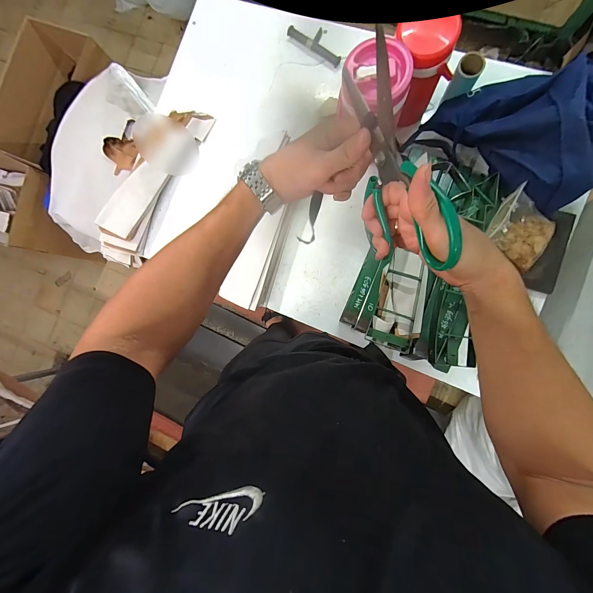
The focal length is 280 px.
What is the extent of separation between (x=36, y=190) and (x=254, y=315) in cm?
111.9

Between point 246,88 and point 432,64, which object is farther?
point 246,88

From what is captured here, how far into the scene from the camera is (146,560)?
129 millimetres

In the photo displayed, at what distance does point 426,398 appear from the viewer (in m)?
1.301

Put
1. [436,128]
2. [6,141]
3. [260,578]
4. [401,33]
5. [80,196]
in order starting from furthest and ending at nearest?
1. [6,141]
2. [80,196]
3. [436,128]
4. [401,33]
5. [260,578]

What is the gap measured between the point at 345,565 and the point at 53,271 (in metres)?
2.250

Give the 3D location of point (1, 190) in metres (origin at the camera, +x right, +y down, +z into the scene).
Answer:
(-1.427, -0.514, 1.355)

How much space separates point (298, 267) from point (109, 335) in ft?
1.928

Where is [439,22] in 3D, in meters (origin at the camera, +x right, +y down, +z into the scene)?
(0.280, -0.536, 0.548)

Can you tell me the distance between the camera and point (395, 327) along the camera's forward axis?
2.093ft

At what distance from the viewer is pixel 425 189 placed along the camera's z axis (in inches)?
8.31

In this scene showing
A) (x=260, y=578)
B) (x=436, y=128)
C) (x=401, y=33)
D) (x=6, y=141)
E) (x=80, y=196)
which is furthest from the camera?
(x=6, y=141)

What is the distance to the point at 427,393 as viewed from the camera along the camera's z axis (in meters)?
1.307

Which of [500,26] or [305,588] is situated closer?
[305,588]

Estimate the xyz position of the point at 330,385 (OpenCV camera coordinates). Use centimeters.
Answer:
(3.7, 9.5, 30.0)

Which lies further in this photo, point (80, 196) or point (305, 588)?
point (80, 196)

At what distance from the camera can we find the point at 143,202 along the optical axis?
0.822 metres

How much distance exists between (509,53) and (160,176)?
185.5 cm

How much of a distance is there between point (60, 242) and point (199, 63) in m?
1.108

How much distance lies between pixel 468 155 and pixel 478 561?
85.8 cm

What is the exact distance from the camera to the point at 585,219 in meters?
0.832

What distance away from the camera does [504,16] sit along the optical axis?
1.390 metres

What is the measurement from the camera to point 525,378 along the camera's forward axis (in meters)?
0.263
